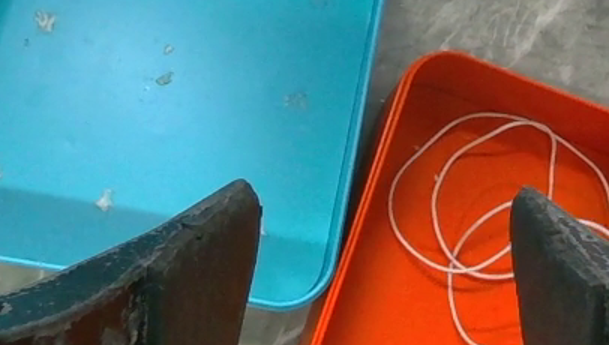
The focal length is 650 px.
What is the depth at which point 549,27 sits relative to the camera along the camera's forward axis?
34.2cm

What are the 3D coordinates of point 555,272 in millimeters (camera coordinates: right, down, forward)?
(41, 16, 102)

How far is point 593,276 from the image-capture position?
0.282 ft

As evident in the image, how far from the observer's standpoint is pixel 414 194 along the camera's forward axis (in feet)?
1.048

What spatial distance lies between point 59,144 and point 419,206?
0.169m

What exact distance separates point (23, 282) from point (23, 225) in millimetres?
24

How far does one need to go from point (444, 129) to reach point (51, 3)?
0.199m

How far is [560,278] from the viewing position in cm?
9.9

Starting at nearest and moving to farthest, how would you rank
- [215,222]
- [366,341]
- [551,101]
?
1. [215,222]
2. [551,101]
3. [366,341]

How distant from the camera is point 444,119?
326mm

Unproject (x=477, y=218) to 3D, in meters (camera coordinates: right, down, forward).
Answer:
(0.087, 0.023, 0.320)

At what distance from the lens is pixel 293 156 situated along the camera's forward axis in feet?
1.044

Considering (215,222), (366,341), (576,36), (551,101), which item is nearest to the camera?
(215,222)

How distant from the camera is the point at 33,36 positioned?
1.050 feet

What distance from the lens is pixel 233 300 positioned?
0.444ft

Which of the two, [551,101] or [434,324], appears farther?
[434,324]

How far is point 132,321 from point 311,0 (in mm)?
267

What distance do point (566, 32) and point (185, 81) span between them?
0.207m

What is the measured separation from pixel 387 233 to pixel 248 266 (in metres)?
0.178

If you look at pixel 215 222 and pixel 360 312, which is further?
pixel 360 312

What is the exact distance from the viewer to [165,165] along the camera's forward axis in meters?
0.314

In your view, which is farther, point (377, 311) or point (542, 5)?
point (542, 5)

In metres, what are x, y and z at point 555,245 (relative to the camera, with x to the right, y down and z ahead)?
(0.041, 0.012, 0.102)
